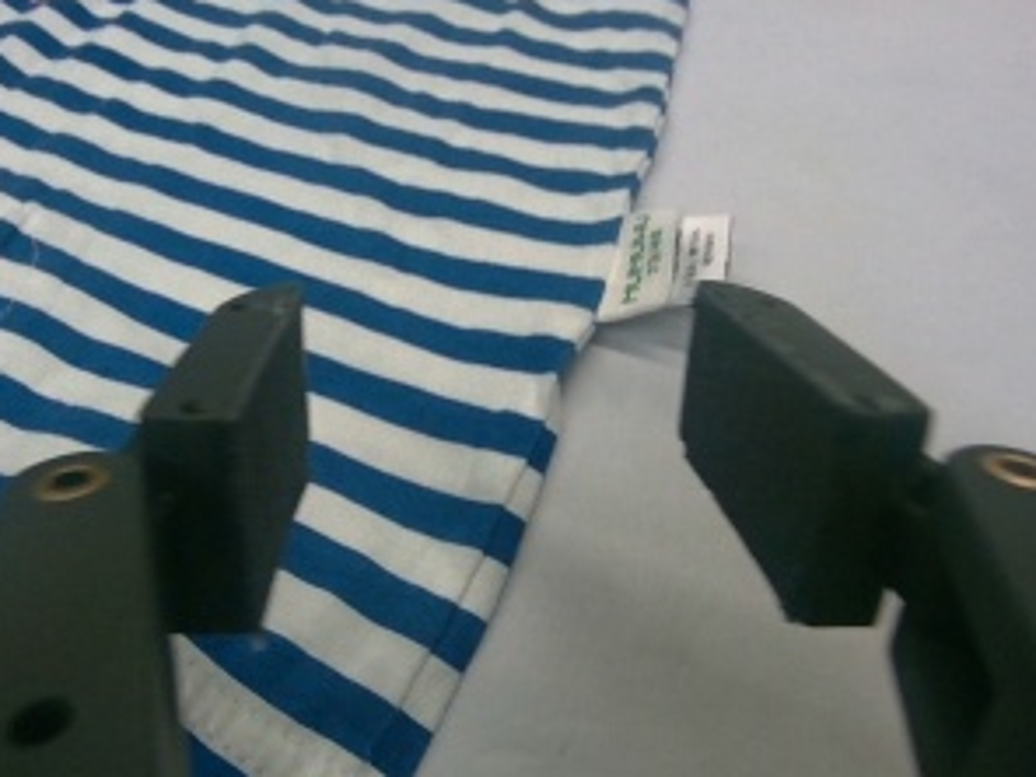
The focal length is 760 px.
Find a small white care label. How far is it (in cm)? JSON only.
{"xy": [673, 243], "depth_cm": 16.2}
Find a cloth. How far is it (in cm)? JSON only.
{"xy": [75, 134], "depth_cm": 21.5}
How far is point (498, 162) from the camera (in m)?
0.195
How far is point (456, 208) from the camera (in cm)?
18.6
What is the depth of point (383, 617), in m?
0.122
